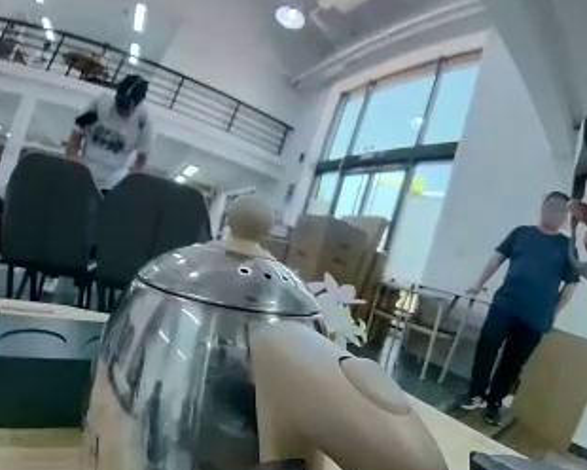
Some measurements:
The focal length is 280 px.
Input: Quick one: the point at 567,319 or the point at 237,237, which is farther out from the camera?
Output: point at 567,319
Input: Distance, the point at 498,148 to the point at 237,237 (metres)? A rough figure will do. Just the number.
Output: 3.6
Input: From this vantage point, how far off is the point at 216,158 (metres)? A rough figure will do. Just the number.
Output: 6.6
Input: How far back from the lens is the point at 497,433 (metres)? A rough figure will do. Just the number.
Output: 1.2
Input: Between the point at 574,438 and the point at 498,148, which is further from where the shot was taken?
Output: point at 498,148
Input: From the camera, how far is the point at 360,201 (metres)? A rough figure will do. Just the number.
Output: 5.0
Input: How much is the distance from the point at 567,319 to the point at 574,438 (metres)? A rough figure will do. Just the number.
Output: 1.1
